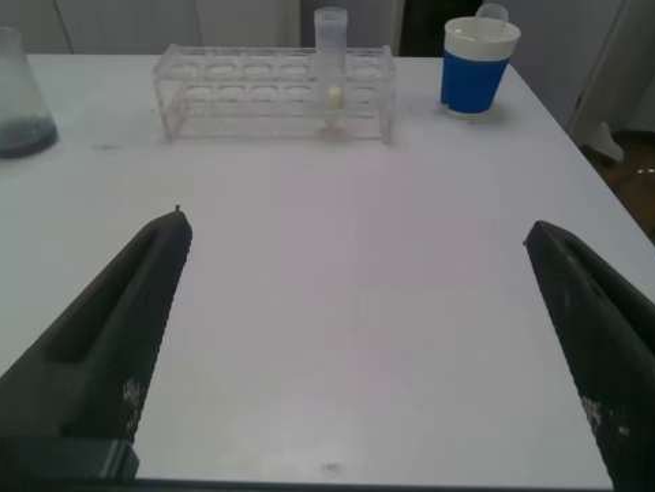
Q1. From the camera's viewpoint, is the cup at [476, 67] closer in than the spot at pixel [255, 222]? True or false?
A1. False

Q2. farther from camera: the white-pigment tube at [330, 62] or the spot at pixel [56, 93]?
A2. The spot at pixel [56, 93]

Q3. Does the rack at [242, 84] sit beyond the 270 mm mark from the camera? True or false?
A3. True

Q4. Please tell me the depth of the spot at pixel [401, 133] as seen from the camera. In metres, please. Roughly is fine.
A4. 0.49 m

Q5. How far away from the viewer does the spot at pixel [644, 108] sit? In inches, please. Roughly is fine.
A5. 69 in

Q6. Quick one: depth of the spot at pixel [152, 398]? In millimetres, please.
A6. 259 mm

